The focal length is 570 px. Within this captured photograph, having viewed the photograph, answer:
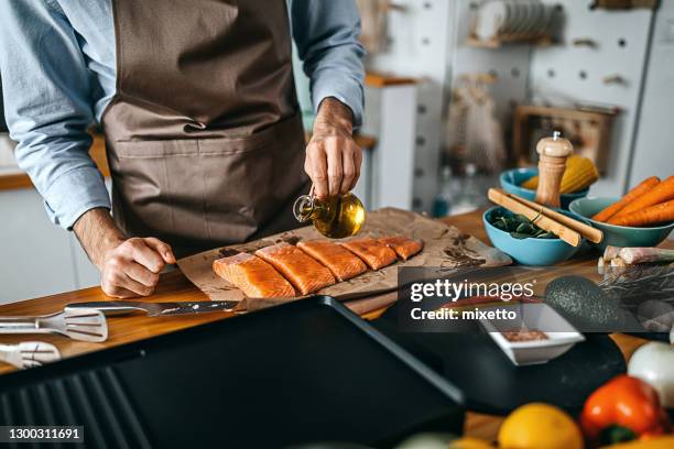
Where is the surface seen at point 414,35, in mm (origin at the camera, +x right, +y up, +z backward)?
(404, 983, -2980)

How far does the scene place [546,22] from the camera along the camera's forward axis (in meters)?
2.81

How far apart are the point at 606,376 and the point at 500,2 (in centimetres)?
225

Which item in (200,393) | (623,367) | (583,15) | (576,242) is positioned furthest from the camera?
(583,15)

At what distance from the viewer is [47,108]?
1.24 metres

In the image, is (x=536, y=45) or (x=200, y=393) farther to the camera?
(x=536, y=45)

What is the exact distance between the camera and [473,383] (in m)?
0.79

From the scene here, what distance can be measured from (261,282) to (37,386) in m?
0.46

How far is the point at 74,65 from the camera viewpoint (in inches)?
50.3

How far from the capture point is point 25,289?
2.30 meters

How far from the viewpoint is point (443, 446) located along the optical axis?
57cm

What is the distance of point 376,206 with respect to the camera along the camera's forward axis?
308 cm

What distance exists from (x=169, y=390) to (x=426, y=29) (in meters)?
2.59

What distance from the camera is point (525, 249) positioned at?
3.88 ft

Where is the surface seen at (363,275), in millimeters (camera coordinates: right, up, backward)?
(57, -107, -1200)

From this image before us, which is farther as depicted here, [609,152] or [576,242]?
[609,152]

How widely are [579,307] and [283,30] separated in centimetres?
94

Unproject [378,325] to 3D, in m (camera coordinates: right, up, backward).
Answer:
(0.06, -0.15, -0.84)

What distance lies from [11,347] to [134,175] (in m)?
0.61

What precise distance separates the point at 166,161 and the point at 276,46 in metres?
0.38

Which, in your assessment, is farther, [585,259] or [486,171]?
[486,171]

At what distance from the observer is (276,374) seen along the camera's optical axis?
28.6 inches

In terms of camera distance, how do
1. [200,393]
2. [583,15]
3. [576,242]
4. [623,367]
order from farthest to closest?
[583,15], [576,242], [623,367], [200,393]
